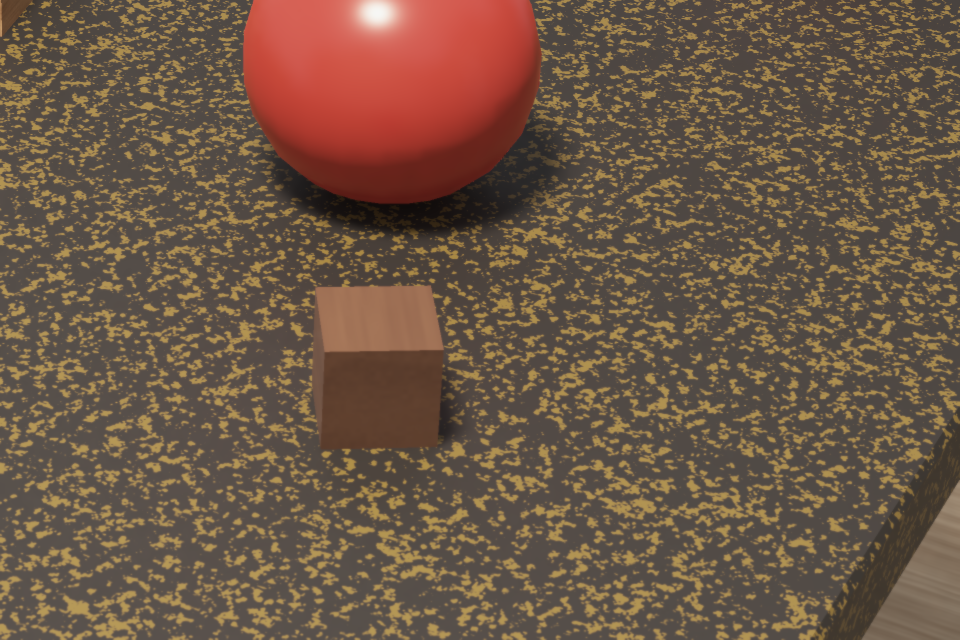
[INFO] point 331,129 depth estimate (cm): 80
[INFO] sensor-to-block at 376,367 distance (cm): 72
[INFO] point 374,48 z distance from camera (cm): 79
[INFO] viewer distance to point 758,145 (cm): 88
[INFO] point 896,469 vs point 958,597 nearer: point 896,469
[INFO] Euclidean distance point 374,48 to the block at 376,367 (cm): 11
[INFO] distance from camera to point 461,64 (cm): 79
